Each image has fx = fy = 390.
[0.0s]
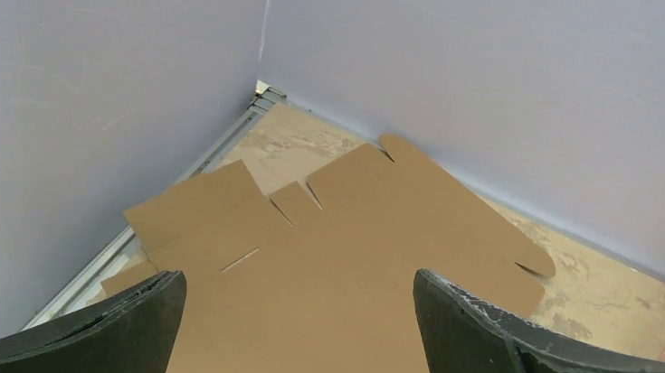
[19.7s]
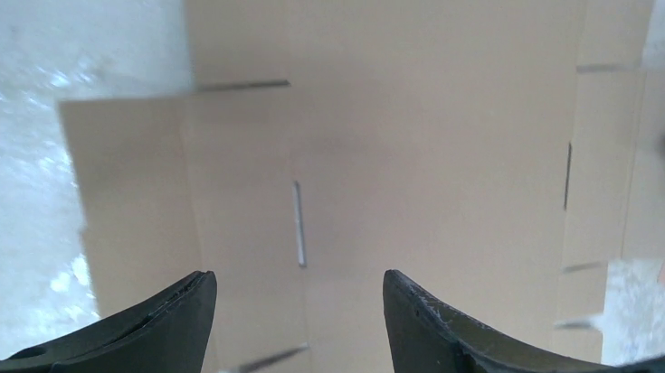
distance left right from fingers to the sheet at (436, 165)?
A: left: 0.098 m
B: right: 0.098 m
B
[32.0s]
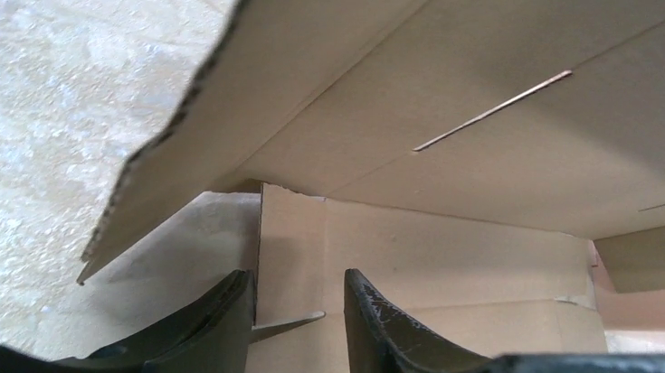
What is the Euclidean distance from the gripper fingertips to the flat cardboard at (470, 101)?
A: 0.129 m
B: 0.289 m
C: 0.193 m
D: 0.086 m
D
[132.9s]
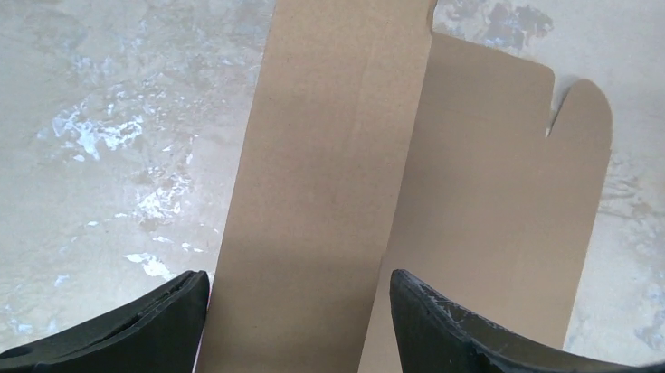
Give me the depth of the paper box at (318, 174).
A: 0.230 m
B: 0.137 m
B
